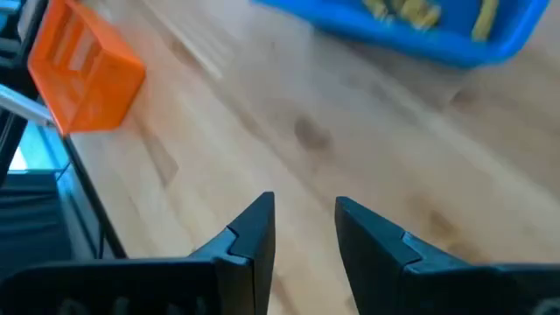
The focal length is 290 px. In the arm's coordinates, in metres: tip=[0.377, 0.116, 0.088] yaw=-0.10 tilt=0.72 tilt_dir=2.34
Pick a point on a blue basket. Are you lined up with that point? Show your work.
Blue basket: pixel (444, 44)
Where the gripper would land, going straight down: (379, 196)
Error right in the image ≈ 0.044 m
Error up in the image ≈ 0.070 m
Image right, in the arm's axes = (cos(yaw), sin(yaw)) = (cos(-0.10), sin(-0.10)) = (0.995, -0.100)
Image up, in the arm's axes = (-sin(yaw), cos(yaw)) = (0.100, 0.995)
Move = error right * image right + error up * image up = 0.044 * (0.995, -0.100) + 0.070 * (0.100, 0.995) = (0.051, 0.065) m
Goal = tip + move = (0.377, 0.116) + (0.051, 0.065) = (0.428, 0.181) m
Distance to move = sqrt(0.051^2 + 0.065^2) = 0.083 m
Lined up (within 0.02 m)? 0.083 >= 0.02, so no
